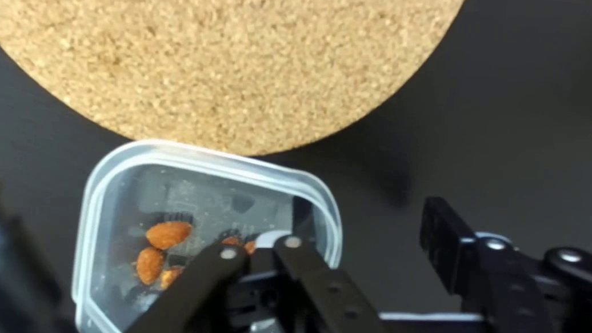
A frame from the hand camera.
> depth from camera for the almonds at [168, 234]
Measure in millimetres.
176 millimeters
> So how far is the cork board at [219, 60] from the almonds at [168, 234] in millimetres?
75 millimeters
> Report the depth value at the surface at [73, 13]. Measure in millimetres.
147 millimeters
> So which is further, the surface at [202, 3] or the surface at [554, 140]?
The surface at [554, 140]
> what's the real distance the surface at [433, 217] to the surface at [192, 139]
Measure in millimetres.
96 millimeters
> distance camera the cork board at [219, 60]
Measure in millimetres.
156 millimeters
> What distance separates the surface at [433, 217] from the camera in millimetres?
156 millimeters
